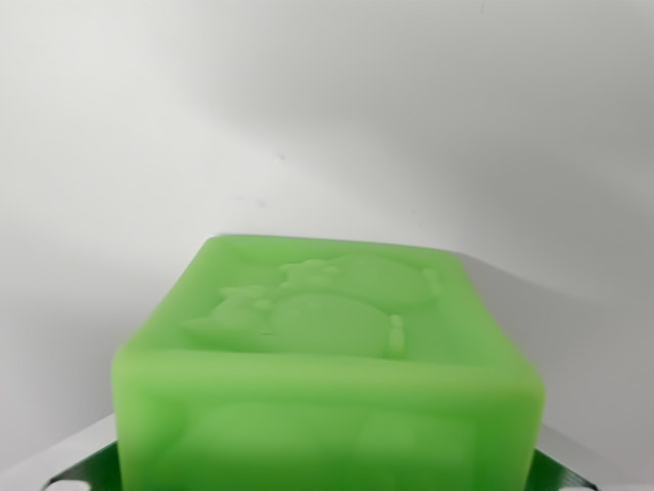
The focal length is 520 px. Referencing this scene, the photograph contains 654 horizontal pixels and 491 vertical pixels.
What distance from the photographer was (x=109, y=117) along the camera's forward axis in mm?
106

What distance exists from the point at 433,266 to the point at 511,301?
0.028 meters

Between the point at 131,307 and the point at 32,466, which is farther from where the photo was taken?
the point at 131,307

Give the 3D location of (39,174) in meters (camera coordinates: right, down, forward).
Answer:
(-0.062, -0.015, 0.109)

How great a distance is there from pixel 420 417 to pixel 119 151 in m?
0.080

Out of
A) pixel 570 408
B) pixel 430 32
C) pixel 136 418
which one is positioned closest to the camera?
pixel 136 418

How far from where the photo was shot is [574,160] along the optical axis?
0.109 m

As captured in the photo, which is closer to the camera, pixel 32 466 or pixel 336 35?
pixel 32 466

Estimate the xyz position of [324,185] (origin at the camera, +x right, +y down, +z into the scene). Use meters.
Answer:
(-0.002, -0.013, 0.110)

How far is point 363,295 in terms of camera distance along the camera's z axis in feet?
0.287

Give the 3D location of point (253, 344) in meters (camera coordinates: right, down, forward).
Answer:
(-0.012, 0.014, 0.073)

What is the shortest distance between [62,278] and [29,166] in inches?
0.99

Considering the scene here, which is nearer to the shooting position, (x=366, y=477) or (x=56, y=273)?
(x=366, y=477)

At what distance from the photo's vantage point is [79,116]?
10.6 centimetres

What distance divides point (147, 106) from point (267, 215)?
0.106 ft

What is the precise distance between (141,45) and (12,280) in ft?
0.194

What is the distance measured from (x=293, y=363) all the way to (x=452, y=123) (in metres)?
0.063

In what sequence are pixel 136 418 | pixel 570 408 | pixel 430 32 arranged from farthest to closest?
pixel 570 408 → pixel 430 32 → pixel 136 418

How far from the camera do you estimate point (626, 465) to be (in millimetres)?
131

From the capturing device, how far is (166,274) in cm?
11.5

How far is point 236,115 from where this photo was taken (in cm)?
10.6

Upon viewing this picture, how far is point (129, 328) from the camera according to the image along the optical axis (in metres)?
0.119

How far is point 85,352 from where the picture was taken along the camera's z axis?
0.120 meters
